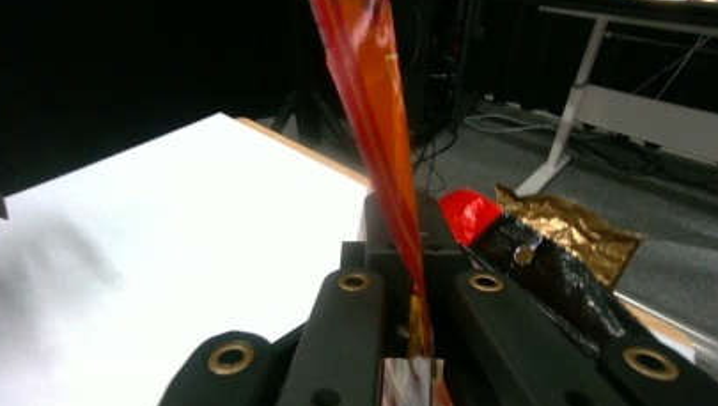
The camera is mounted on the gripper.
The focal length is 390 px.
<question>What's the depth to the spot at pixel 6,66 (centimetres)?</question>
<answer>About 96.3 cm from the camera.</answer>
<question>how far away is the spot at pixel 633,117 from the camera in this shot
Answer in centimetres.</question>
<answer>140.8 cm.</answer>
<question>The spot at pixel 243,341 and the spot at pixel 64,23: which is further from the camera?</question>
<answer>My answer is the spot at pixel 64,23.</answer>
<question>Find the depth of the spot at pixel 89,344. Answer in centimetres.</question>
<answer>Looks like 38.0 cm.</answer>
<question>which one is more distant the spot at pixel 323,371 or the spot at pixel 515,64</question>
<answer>The spot at pixel 515,64 is further.</answer>
